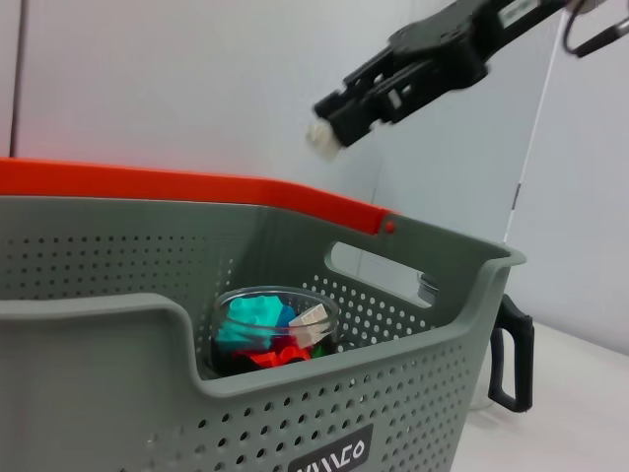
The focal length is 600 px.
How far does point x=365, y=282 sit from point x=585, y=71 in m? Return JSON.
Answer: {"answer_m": 0.592}
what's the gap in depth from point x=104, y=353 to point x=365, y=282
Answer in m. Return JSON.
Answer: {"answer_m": 0.319}
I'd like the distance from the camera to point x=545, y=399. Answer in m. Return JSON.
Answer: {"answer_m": 0.658}
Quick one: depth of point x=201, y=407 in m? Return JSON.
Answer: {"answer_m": 0.213}
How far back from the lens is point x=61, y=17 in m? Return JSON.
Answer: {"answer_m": 0.396}
